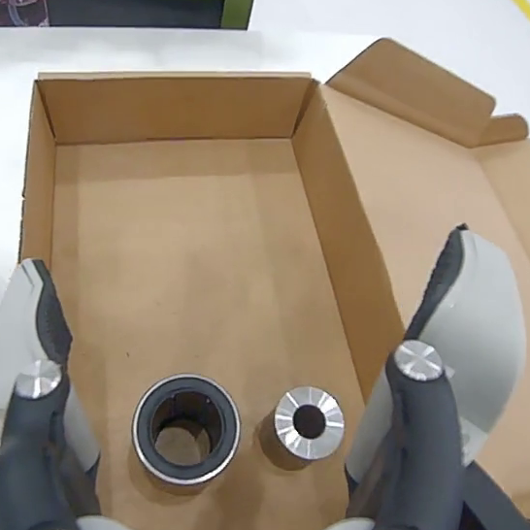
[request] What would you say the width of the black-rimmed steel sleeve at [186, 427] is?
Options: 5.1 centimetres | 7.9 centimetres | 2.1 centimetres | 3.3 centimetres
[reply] 5.1 centimetres
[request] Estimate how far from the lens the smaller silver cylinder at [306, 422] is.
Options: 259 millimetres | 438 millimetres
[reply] 259 millimetres
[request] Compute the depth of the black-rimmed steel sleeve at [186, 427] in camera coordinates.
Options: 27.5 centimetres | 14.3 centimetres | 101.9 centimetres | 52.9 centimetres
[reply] 27.5 centimetres
